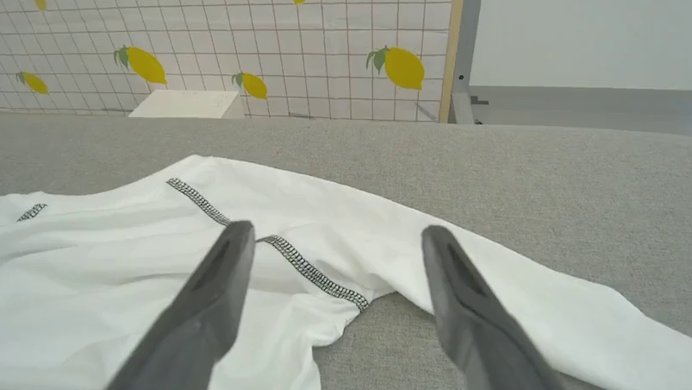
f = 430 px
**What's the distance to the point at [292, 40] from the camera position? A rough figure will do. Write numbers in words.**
Eighty-eight centimetres.

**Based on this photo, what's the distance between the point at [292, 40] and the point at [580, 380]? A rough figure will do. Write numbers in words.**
Eighty-one centimetres.

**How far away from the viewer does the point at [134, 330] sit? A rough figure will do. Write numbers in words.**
Twenty-four centimetres.

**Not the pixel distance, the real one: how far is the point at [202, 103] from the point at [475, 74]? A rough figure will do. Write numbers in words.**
Sixty-six centimetres.

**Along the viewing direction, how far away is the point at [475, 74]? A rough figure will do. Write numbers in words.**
One hundred five centimetres.

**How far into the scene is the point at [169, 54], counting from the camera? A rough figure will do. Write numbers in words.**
Ninety-four centimetres.

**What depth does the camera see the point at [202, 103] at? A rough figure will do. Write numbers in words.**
Ninety-five centimetres.

